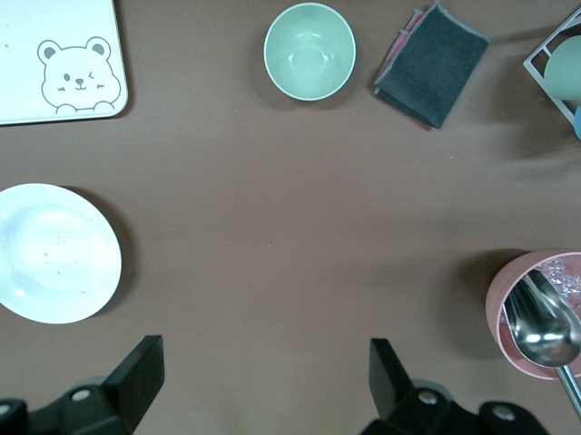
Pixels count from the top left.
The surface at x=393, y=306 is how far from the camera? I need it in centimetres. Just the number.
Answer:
59.0
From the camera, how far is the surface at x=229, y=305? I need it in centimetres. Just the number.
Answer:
58.8
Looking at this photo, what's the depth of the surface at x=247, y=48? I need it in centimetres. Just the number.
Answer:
50.6
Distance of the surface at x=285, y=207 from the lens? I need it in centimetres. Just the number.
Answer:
55.4
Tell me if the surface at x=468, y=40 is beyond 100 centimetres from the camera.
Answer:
No
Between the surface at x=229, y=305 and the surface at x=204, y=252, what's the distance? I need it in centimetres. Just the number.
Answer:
10.0
